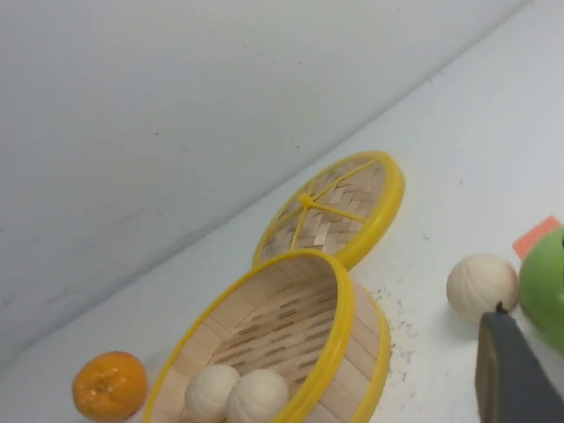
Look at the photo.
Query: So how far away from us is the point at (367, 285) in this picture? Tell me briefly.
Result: The camera sees the point at (367, 285) at a depth of 516 mm.
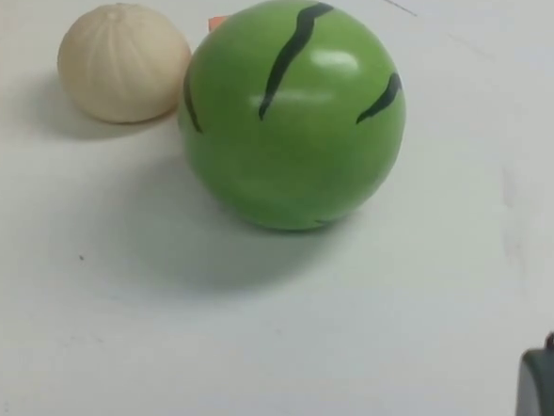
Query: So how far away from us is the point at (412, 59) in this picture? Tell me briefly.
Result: The camera sees the point at (412, 59) at a depth of 377 mm.
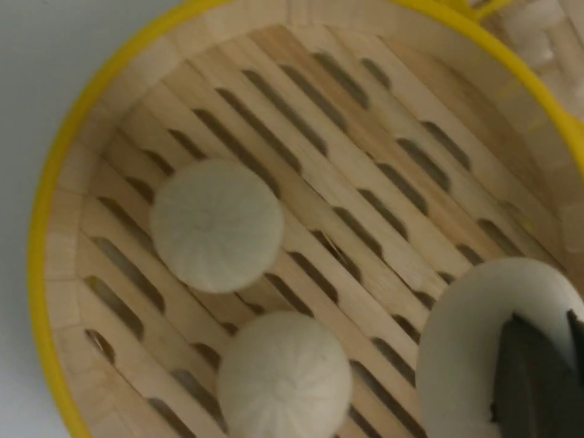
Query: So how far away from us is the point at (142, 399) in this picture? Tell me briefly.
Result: The camera sees the point at (142, 399) at a depth of 235 mm.
